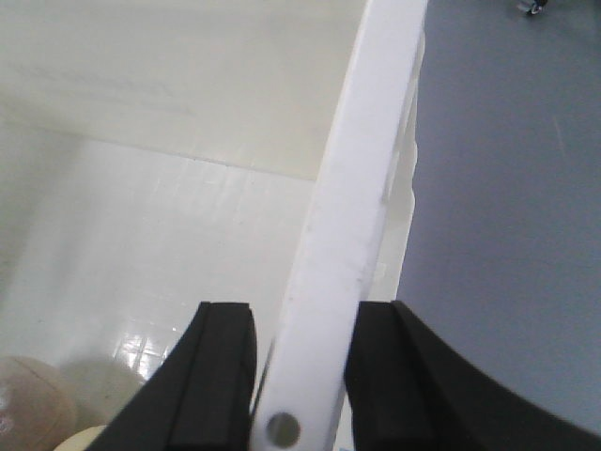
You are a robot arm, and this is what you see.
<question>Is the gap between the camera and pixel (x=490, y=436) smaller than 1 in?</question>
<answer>no</answer>
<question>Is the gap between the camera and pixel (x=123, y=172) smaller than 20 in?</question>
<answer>yes</answer>
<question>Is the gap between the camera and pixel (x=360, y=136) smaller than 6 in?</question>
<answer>yes</answer>
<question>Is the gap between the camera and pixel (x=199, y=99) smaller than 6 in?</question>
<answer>no</answer>
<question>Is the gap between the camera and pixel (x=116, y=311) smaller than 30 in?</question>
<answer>yes</answer>
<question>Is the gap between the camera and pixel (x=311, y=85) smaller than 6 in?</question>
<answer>no</answer>
